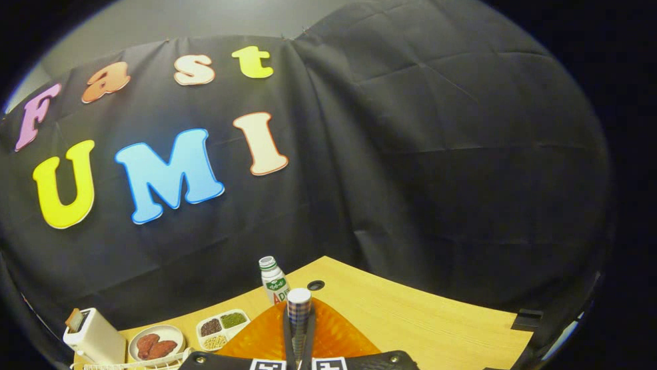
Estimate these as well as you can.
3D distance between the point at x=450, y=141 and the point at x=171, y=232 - 1001 mm.
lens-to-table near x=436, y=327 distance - 317 mm.
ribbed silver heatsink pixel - No ribbed silver heatsink in view.
